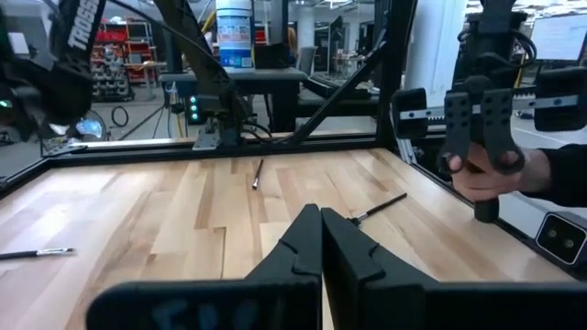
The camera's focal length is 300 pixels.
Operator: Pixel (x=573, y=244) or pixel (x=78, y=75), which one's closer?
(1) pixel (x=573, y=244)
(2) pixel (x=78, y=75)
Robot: 1
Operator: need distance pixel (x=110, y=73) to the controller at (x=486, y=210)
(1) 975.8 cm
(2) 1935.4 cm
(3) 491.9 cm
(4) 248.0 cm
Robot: 3
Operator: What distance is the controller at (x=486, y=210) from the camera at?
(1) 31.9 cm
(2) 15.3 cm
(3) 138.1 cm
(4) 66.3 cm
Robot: 1
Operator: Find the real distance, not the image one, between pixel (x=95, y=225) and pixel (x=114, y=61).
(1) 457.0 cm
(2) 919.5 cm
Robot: 1
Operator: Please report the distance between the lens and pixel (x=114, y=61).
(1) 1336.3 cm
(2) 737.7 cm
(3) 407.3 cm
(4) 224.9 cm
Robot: 3
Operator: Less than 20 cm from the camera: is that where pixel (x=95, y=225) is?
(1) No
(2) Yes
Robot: 1
